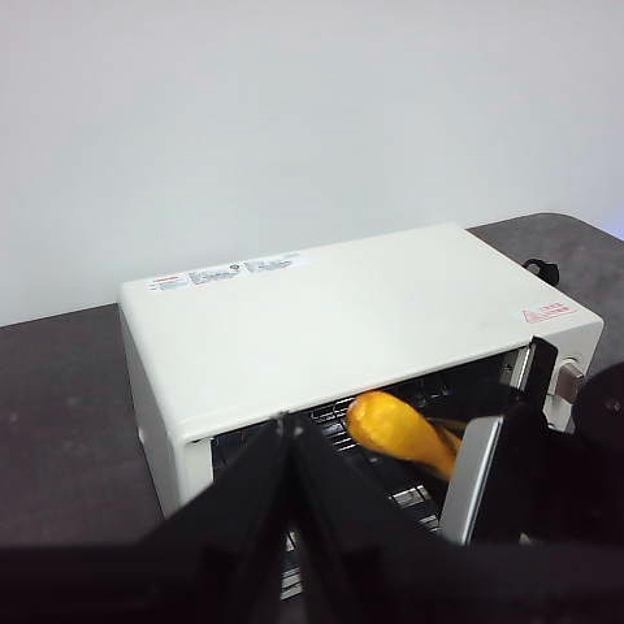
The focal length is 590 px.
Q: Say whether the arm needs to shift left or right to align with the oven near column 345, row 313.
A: Right.
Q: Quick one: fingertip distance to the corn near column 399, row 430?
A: 24.1 cm.
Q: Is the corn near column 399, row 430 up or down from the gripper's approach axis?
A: Down.
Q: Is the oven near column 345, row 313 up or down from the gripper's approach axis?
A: Down.
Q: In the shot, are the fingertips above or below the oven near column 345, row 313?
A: Below.
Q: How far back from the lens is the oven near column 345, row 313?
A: 48.1 cm.
